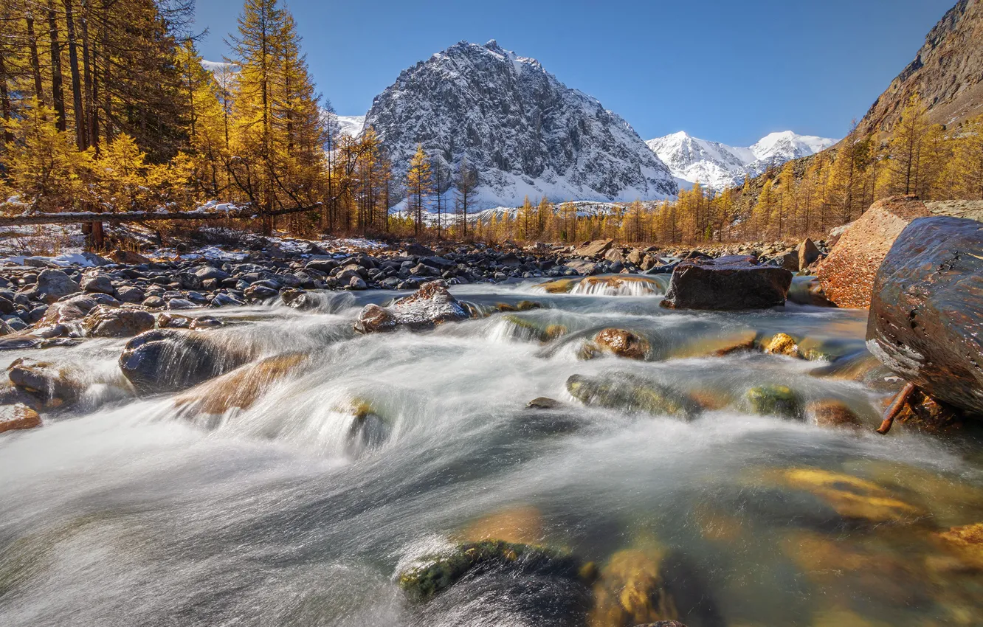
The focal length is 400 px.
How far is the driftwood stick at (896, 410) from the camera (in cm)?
308.0
